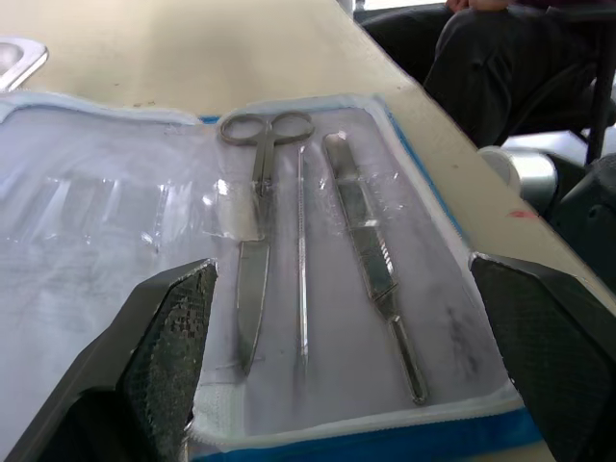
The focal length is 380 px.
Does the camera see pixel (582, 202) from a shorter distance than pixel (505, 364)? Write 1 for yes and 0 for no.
0
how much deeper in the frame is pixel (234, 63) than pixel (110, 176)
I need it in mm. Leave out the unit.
124
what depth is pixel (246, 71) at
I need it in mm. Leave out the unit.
266
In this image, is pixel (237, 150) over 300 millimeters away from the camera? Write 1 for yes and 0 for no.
0
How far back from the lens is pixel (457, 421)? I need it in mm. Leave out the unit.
86
